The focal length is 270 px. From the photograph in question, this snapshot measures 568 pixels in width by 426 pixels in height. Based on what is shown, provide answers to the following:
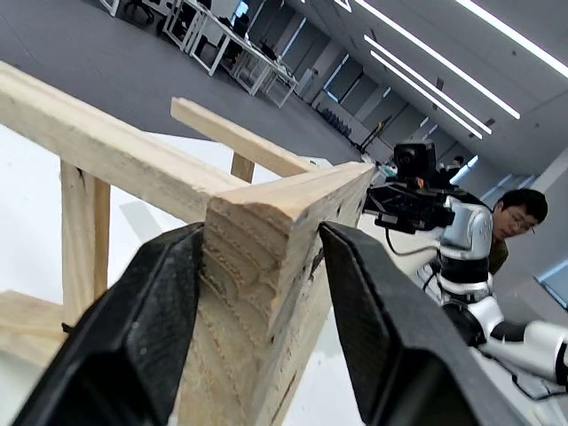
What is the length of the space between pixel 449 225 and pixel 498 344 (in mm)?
205

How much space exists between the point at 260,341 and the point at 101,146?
3.67 inches

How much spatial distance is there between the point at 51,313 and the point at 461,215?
0.475 m

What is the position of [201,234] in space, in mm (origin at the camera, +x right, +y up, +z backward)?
(-26, -4, -87)

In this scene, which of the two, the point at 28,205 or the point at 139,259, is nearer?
the point at 139,259

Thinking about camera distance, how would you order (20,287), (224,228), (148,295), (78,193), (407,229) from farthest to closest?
1. (407,229)
2. (20,287)
3. (78,193)
4. (224,228)
5. (148,295)

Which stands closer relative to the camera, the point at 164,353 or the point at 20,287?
the point at 164,353

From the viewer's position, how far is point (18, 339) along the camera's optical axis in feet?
0.602

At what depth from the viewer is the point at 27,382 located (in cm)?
19.0

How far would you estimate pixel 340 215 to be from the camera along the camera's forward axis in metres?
0.131

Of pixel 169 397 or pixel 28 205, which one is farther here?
pixel 28 205

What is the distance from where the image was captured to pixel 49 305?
212 millimetres

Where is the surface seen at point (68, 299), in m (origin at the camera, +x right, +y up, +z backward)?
(-0.128, -0.047, -0.163)

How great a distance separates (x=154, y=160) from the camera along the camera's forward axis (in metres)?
0.103

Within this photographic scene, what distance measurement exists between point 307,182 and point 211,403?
92mm

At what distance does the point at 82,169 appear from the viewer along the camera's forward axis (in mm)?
112

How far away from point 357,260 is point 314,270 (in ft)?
0.176

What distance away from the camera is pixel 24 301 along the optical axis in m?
0.208

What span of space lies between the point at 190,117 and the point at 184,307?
220mm

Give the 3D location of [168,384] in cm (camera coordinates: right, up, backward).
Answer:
(-2.7, -4.0, -6.6)

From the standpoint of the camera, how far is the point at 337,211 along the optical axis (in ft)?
0.408

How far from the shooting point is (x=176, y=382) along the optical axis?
0.232 ft

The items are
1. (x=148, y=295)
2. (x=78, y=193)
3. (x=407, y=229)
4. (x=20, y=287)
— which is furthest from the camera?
(x=407, y=229)
